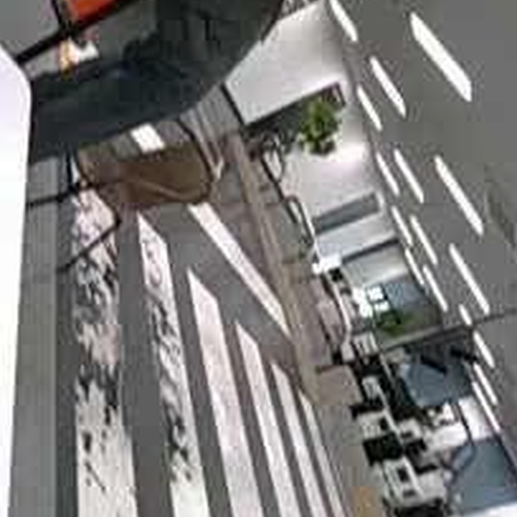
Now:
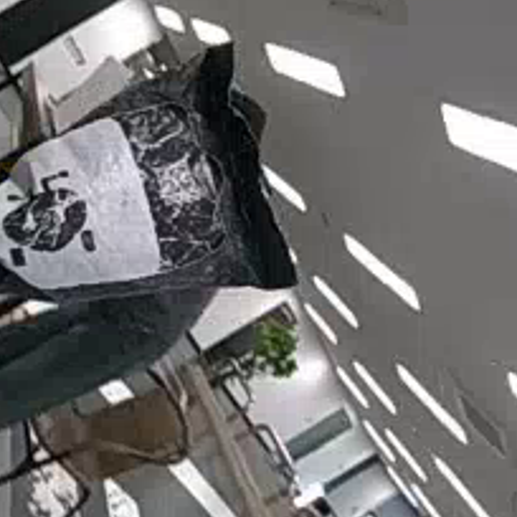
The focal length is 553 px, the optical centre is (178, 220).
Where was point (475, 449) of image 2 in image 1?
[488, 241]
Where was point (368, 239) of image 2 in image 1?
[436, 25]
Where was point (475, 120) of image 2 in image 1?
out of view
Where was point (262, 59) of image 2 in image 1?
out of view
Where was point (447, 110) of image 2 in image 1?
out of view
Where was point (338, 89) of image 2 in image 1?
out of view
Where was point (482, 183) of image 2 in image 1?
out of view
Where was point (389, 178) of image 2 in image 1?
out of view
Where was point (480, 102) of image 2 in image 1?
out of view
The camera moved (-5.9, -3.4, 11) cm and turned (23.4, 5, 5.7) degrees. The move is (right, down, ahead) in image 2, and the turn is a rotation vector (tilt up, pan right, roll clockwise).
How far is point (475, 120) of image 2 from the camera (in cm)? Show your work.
Same point in image 1: out of view, so can't triangulate
Depth ≈ 282.2 cm
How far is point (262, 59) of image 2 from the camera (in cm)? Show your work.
Same point in image 1: out of view, so can't triangulate
Depth ≈ 549.0 cm
